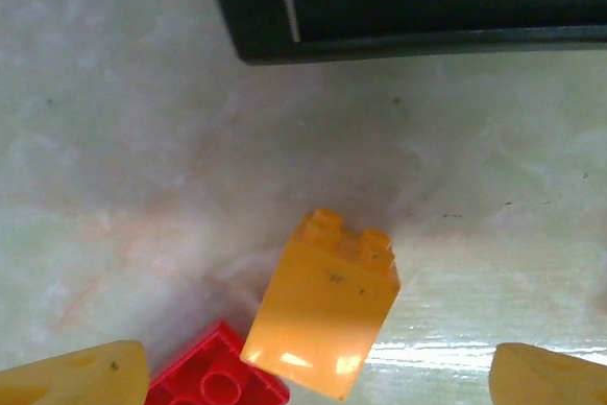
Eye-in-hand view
**Should a gripper that must stay clear of the orange brick located at (320, 319) avoid moving left from the red brick located at (203, 402), as seen by the camera?**
no

**Does nudging the red brick located at (203, 402) on its left side, as the camera sees it, move it closer or farther, relative to the orange brick located at (320, 319)?**
closer

